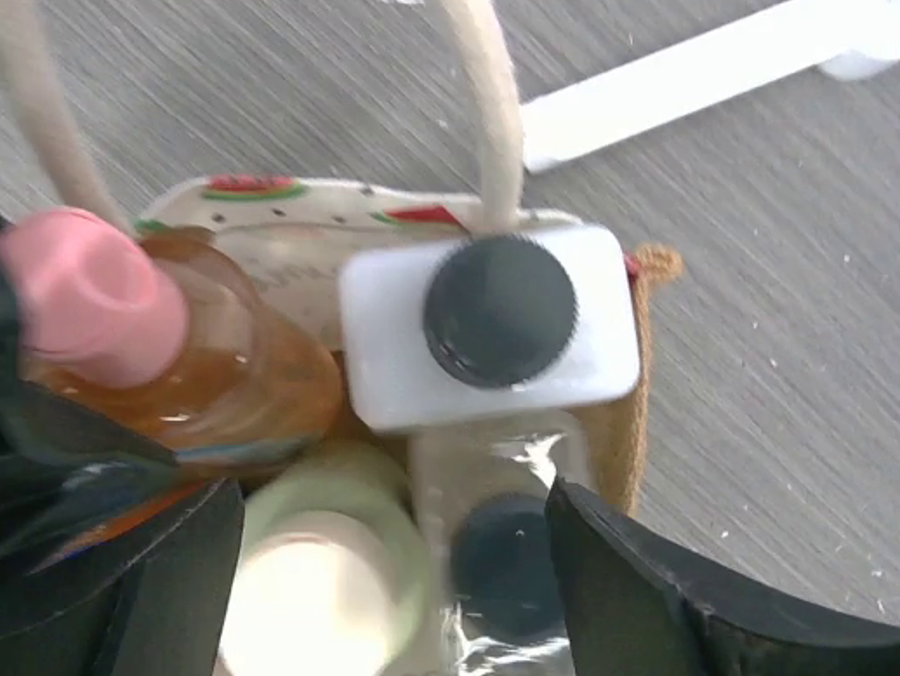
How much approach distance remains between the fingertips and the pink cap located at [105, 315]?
1.8 cm in the pointing direction.
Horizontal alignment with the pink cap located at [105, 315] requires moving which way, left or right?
Going by the photo, left.
